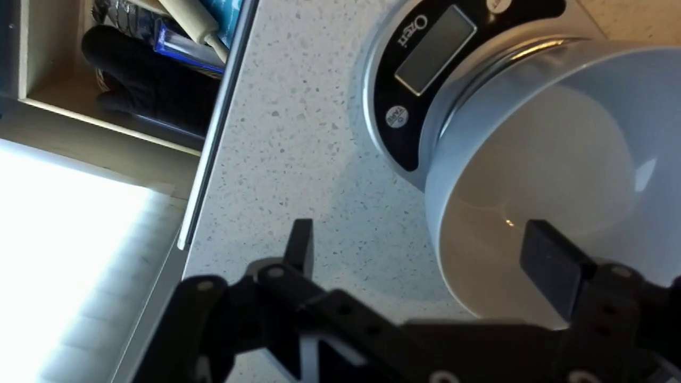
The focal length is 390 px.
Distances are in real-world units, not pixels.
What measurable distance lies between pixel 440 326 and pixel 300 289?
3.7 cm

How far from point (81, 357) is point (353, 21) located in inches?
23.34

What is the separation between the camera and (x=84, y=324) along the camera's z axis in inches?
23.34

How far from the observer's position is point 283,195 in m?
0.30

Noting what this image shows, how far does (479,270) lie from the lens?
27.1cm

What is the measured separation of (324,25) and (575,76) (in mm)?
158

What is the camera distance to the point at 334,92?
26.9 cm

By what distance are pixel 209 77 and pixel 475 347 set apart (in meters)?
0.88

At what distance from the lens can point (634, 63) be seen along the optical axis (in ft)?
0.65

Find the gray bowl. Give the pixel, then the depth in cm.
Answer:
[554,164], 27.1 cm

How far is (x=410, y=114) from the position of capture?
0.26 meters

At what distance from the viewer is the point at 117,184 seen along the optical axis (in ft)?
2.85

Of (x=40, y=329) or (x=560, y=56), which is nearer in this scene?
(x=560, y=56)

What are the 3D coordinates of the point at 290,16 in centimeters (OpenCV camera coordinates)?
(-3.2, -11.0, 24.3)

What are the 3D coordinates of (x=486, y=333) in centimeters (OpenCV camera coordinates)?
(3.4, 3.3, 9.2)

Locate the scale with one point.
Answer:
[434,50]

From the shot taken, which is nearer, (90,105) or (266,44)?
(266,44)

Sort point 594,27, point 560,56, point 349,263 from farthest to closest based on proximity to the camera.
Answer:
point 349,263 → point 594,27 → point 560,56

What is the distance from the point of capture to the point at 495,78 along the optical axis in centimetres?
21.8
